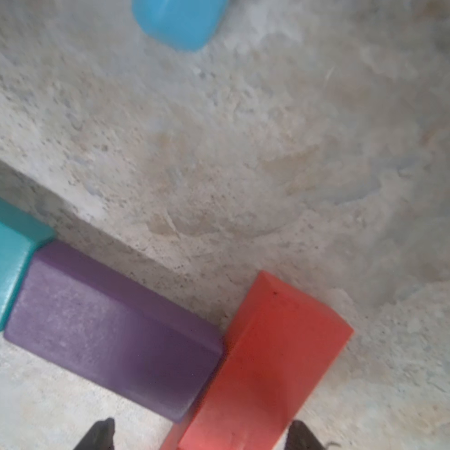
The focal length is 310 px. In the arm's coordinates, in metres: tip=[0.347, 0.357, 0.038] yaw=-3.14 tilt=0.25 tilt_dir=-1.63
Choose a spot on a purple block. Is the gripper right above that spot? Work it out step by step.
Purple block: at (113, 329)
Going straight down, the gripper lands at: (199, 422)
Error right in the picture: about -0.026 m
Error up in the picture: about 0.030 m
Picture right, in the arm's axes = (cos(yaw), sin(yaw)) = (cos(-3.14), sin(-3.14)) = (-1.000, -0.002)
Picture up, in the arm's axes = (-sin(yaw), cos(yaw)) = (0.002, -1.000)
Move = error right * picture right + error up * picture up = -0.026 * (-1.000, -0.002) + 0.030 * (0.002, -1.000) = (0.026, -0.030) m
Target = tip + move = (0.347, 0.357) + (0.026, -0.030) = (0.373, 0.327) m
Distance to move = sqrt(0.026^2 + (-0.030)^2) = 0.040 m
Lined up (within 0.02 m)? 0.040 >= 0.02, so no
